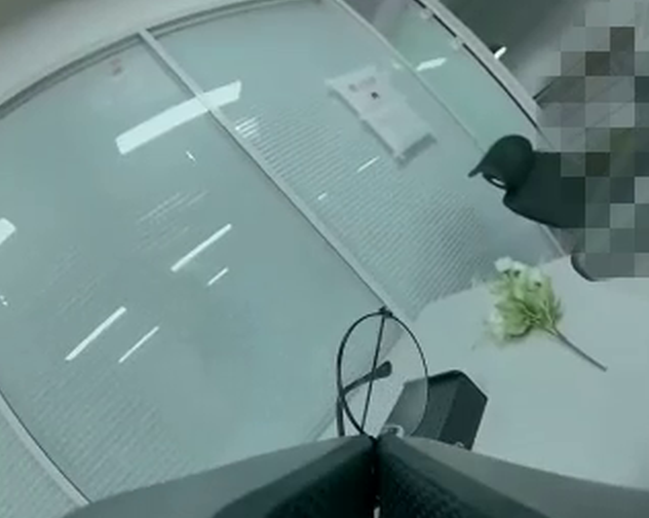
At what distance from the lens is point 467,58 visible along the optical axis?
2140mm

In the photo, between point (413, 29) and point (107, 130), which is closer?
point (107, 130)

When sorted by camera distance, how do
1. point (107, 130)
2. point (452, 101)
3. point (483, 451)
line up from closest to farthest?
point (483, 451) → point (107, 130) → point (452, 101)

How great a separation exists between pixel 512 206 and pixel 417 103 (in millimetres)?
1010

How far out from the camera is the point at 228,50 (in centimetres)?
135.0

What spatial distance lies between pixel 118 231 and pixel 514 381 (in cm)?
116.1

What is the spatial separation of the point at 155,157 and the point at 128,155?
99 millimetres

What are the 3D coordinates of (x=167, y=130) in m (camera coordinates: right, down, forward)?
(-0.602, -0.489, 1.122)

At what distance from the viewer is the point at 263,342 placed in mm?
968

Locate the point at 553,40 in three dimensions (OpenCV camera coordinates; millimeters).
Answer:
(2320, -2446, 2448)

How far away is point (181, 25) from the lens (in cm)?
133.3

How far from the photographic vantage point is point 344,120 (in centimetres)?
138.8

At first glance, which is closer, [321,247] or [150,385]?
[150,385]

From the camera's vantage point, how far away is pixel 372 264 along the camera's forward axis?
1167 mm

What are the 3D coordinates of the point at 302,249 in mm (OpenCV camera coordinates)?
(-77, -33, 1113)

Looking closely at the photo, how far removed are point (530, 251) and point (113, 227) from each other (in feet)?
6.23

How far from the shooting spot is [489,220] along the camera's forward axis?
146.1 centimetres

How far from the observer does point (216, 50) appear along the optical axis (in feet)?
4.37

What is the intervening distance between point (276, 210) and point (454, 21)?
2.60 metres

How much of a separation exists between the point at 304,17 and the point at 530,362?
6.668ft

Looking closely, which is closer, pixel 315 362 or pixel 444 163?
pixel 315 362

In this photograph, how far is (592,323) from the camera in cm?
38.7

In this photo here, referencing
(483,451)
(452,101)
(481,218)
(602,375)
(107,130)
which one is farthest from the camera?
(452,101)
